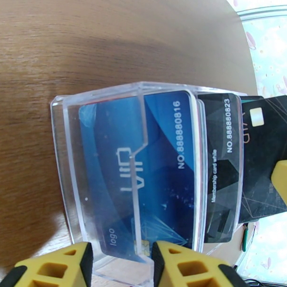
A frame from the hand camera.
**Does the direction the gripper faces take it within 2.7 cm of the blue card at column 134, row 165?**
no

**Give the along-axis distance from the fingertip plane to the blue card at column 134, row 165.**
Approx. 1.1 cm.

